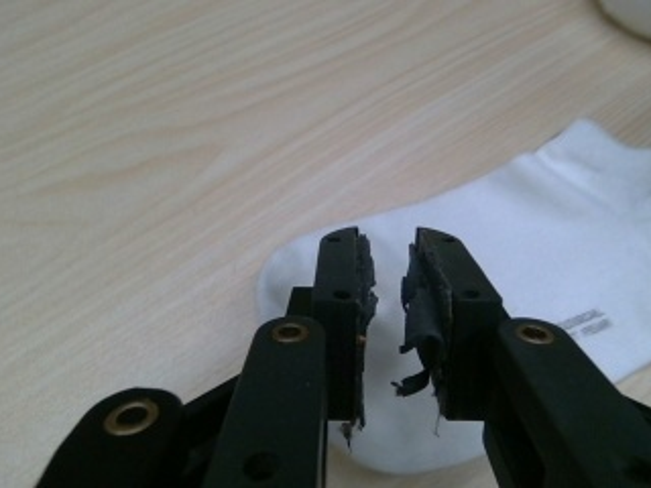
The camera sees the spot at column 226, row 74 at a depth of 199 millimetres.
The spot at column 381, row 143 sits 178 millimetres from the camera.
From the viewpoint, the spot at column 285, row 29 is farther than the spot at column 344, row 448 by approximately 107 millimetres.
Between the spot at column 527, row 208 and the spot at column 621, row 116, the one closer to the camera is the spot at column 527, row 208.
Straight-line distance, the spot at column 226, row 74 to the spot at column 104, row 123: 55 millimetres.
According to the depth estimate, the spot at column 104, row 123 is 184 millimetres from the camera.
